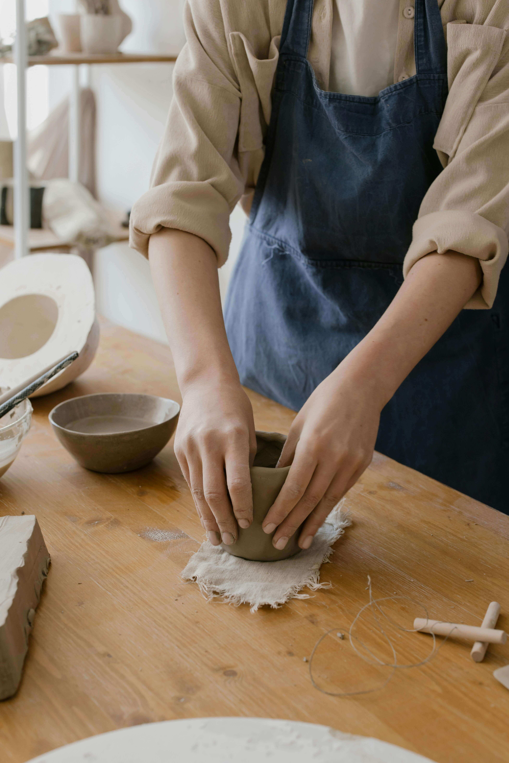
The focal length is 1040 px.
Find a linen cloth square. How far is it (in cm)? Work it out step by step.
Location: (265, 574)
Opposite edges: (183, 578), (349, 523)
Span in pixels = √((349 − 183)² + (578 − 523)²) = 175 px
Actual span ≈ 17.5 cm
Distance = focal length × actual span ÷ span in pixels = 1040 × 17.5 ÷ 175 = 104.0 cm
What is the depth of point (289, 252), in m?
1.48
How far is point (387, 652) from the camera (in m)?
0.94
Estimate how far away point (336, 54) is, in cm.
134.7
